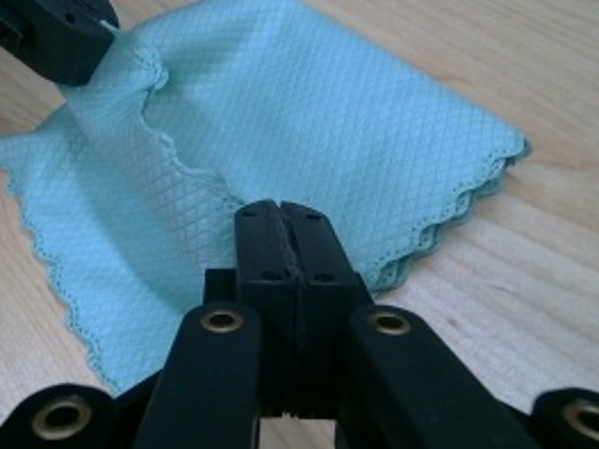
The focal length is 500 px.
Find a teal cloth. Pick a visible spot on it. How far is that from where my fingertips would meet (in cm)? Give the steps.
Where the fingertips would meet: at (274, 265), depth ~ 11.2 cm
Teal cloth: at (242, 108), depth ~ 15.8 cm
Forward = object depth - fingertip depth = 15.8 - 11.2 = 4.6 cm
Right of the fingertips ~ -0.7 cm
Down from the fingertips ~ -4.7 cm
Total distance = sqrt(forward**2 + right**2 + down**2) = sqrt(4.6**2 + (-0.7)**2 + (-4.7)**2) = 6.6 cm
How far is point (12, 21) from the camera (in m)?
0.127
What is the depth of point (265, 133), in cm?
15.0
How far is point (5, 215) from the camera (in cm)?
15.9
